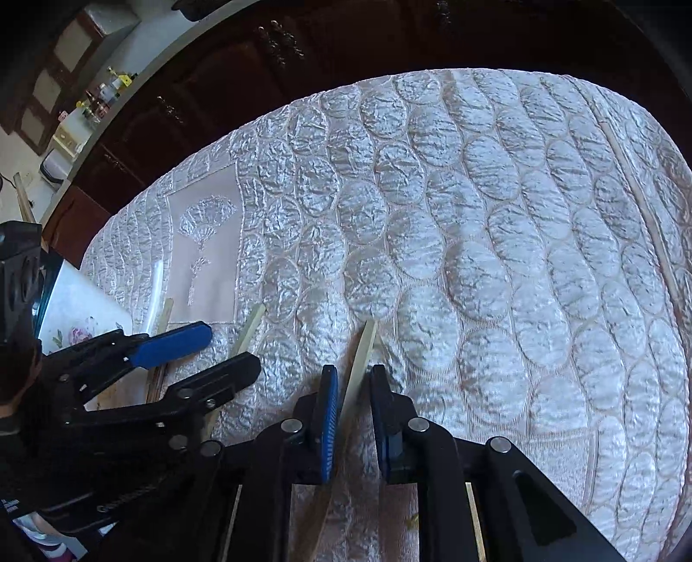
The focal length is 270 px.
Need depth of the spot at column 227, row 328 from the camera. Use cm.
16.3 cm
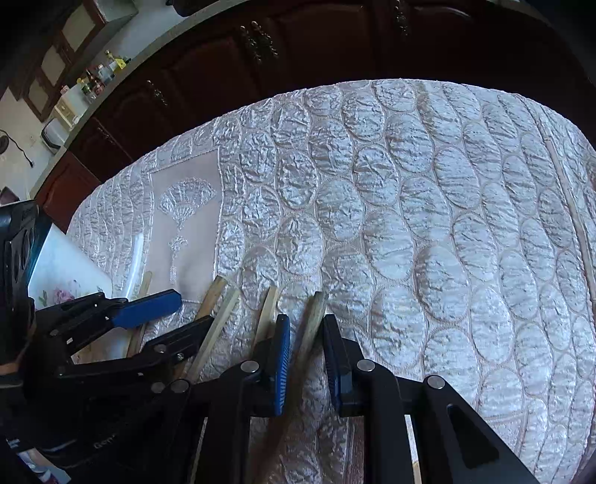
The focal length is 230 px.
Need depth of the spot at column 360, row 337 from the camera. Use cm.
11.2 cm
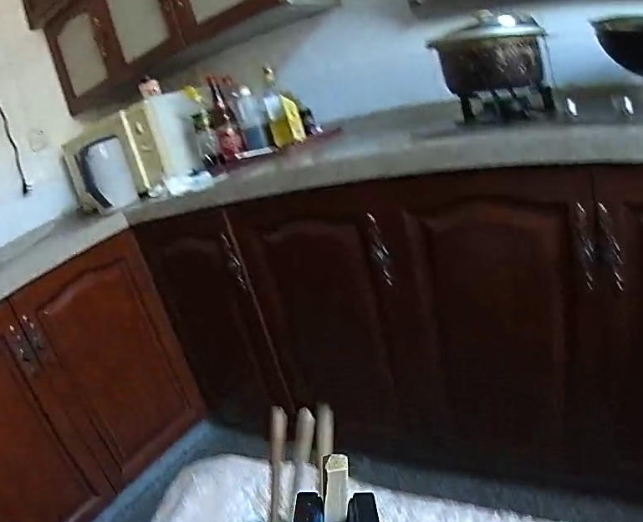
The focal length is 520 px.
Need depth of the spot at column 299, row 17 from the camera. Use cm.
145.6 cm
